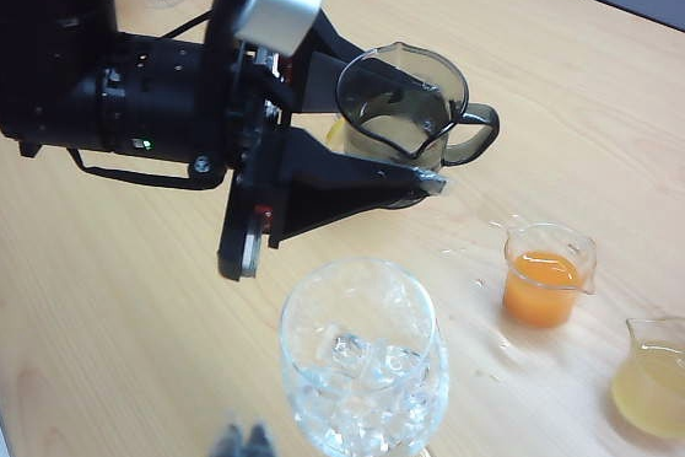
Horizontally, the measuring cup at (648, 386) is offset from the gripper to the right.
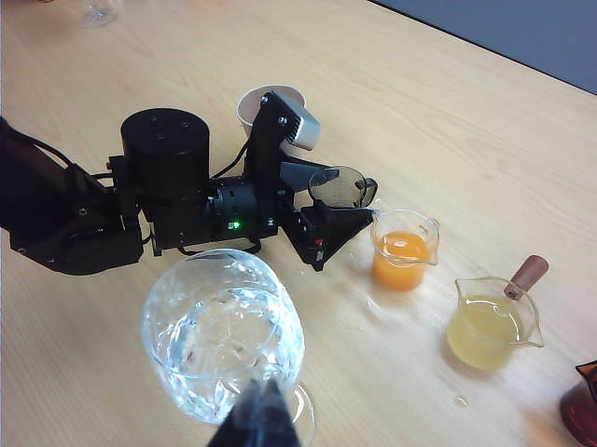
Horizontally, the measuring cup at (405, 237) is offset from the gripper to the right.
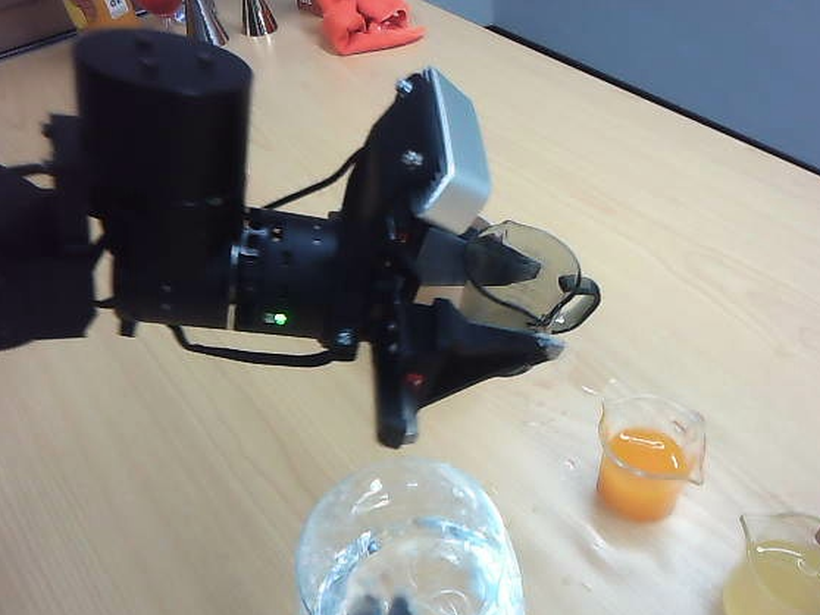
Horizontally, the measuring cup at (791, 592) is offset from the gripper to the right.
